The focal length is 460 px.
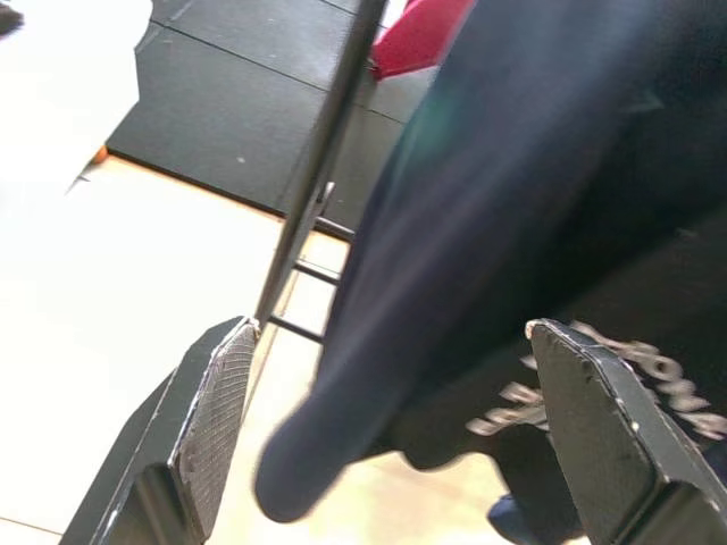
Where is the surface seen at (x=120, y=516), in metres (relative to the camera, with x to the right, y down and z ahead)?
(-0.033, 0.033, 0.061)

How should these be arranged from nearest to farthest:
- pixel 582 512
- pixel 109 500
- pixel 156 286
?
pixel 109 500
pixel 582 512
pixel 156 286

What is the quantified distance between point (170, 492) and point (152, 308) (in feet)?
2.887

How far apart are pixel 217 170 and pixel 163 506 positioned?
40.65 inches

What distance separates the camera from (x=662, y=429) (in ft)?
0.232

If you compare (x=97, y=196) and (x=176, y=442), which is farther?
(x=97, y=196)

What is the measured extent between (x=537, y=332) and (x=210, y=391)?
75 millimetres

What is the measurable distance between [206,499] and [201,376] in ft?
0.067

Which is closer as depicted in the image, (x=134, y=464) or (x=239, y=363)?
(x=134, y=464)

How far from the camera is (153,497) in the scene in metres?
0.065

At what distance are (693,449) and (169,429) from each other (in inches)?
3.08

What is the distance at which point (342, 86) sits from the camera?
1.451 feet

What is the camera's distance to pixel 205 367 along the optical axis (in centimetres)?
8.1

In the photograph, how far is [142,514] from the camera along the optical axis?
6.5 cm

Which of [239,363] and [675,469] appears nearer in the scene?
[675,469]

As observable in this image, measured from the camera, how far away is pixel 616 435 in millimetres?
75

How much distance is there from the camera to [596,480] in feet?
0.263

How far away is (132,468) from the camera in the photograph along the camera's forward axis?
0.064 metres

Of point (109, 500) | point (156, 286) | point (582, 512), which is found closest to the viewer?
point (109, 500)

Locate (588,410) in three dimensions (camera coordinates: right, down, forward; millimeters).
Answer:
(40, 26, 84)

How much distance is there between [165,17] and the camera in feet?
3.828

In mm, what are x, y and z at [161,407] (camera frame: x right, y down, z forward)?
(-33, 22, 73)
